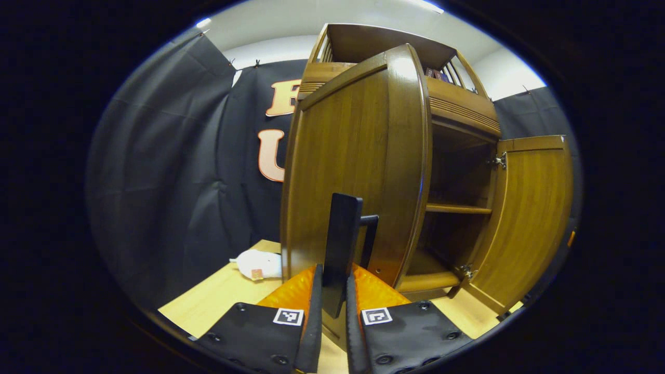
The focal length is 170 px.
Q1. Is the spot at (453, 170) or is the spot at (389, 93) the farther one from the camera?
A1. The spot at (453, 170) is the more distant one.

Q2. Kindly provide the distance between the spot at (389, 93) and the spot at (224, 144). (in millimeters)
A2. About 951mm.

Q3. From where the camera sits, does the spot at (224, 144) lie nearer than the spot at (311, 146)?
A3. Nope

